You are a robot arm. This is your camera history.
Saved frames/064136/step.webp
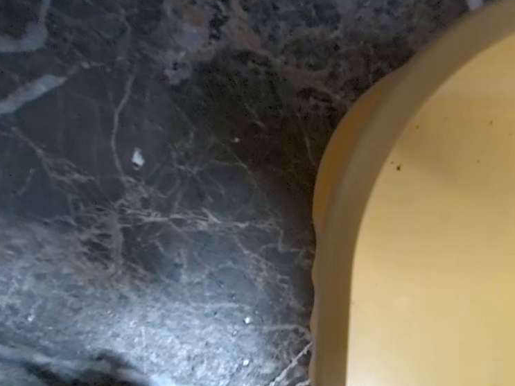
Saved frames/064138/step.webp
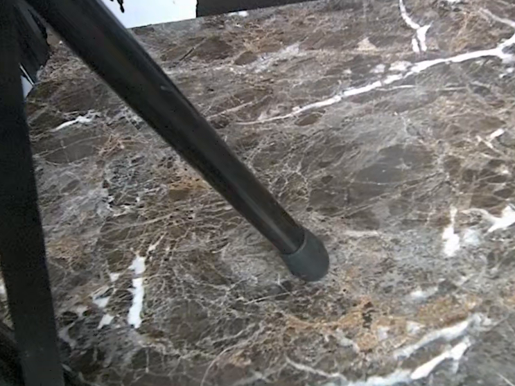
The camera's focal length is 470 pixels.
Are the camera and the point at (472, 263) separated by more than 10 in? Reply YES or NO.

NO

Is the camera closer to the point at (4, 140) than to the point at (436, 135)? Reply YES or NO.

YES

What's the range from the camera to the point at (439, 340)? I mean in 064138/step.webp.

Around 6.7 in

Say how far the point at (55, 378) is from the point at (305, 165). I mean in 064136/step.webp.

Around 3.8 in

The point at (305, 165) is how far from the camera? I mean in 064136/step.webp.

Around 5.6 in

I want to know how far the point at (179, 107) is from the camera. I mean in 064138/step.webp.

Around 5.4 in

